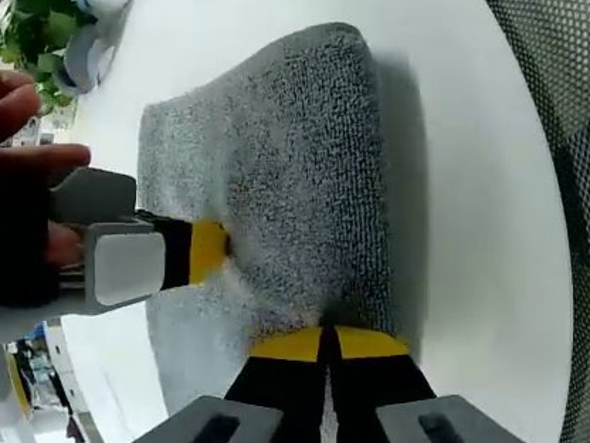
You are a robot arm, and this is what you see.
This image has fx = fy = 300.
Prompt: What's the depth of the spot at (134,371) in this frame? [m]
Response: 0.298 m

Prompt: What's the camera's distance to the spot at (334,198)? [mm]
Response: 110 mm

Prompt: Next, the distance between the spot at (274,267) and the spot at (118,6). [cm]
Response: 56.7 cm

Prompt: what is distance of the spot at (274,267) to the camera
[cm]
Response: 12.9 cm

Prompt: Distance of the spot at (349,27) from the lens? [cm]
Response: 10.5 cm

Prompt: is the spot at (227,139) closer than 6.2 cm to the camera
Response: no

